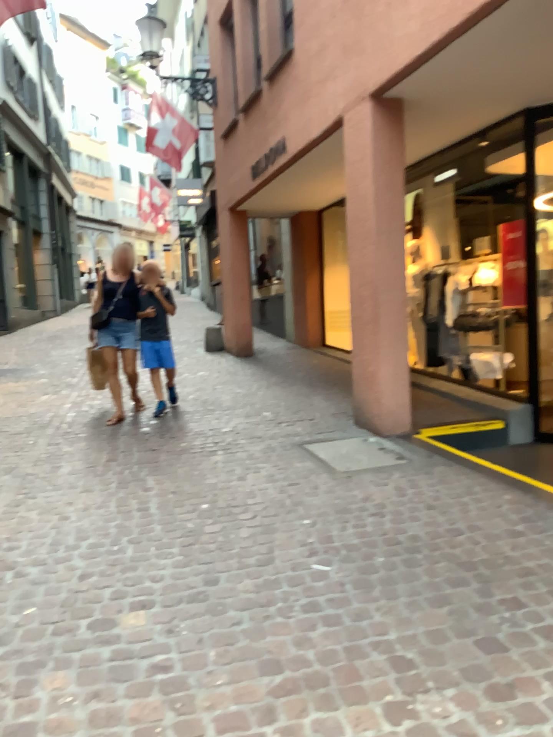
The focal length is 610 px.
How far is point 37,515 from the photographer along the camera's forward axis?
3.47 meters

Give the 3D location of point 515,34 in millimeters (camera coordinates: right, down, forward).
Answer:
(1415, -1920, 3566)

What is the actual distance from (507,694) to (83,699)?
1328mm

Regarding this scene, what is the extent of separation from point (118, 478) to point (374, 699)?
102 inches

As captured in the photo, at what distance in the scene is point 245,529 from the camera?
3.16 m

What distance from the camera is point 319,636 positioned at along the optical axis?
222cm

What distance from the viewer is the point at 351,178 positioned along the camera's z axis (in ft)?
15.9

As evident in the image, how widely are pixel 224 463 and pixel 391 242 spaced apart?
2139mm

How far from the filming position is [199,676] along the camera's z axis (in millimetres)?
2023

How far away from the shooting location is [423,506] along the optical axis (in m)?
3.37

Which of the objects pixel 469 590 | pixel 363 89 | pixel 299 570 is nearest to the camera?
pixel 469 590

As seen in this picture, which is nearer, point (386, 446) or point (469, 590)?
point (469, 590)

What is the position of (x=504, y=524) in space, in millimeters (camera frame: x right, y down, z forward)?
(1161, 831, 3074)

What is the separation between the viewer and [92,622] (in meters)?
2.37

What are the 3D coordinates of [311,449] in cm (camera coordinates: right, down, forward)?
(27, 67, 456)

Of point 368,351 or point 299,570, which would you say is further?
point 368,351

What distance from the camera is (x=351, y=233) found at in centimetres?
478

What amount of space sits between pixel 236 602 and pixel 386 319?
112 inches

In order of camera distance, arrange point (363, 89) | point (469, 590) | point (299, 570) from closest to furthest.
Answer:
point (469, 590), point (299, 570), point (363, 89)

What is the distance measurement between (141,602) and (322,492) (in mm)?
1442

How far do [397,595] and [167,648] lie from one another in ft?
3.07

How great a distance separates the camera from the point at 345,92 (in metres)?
4.90

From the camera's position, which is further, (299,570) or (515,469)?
(515,469)
